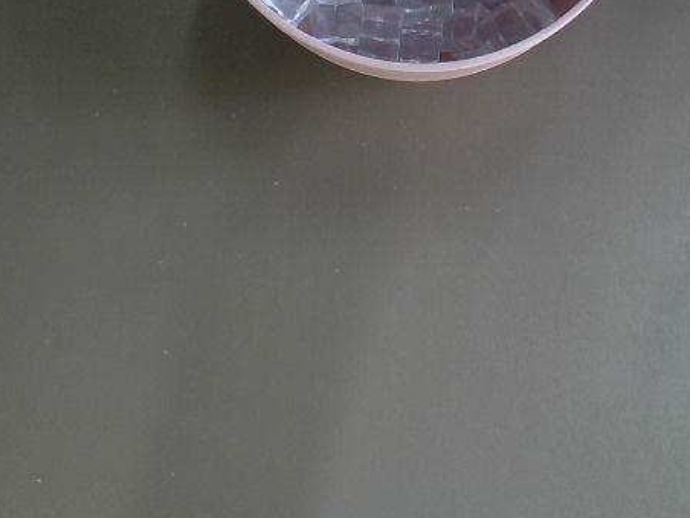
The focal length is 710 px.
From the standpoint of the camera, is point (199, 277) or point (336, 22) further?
point (199, 277)

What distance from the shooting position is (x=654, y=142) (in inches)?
14.74

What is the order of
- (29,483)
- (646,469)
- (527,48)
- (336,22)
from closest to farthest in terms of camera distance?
(527,48) → (336,22) → (646,469) → (29,483)

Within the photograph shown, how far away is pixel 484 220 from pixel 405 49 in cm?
10.2

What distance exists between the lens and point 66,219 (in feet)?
1.30

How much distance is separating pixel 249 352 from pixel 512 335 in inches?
5.57

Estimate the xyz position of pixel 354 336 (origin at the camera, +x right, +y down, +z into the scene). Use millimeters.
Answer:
(5, 42, 380)

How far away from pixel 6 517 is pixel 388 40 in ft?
1.04

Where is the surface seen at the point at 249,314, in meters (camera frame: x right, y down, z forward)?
(-0.051, 0.030, 0.385)

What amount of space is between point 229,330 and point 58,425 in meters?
0.10

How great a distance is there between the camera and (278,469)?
0.38 meters

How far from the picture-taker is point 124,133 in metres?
0.40

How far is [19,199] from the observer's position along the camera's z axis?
39.9 centimetres

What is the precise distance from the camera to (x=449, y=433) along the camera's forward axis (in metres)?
0.37

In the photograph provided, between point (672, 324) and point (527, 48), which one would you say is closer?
point (527, 48)

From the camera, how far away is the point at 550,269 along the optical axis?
1.228ft

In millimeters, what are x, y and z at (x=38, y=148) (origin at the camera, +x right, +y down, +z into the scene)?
(-167, -60, 400)

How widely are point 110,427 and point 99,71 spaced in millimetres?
194

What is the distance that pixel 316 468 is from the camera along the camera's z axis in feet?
1.24

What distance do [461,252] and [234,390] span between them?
143 millimetres

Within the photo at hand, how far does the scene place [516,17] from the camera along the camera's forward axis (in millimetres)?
318

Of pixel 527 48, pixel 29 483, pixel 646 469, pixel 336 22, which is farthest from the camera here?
pixel 29 483
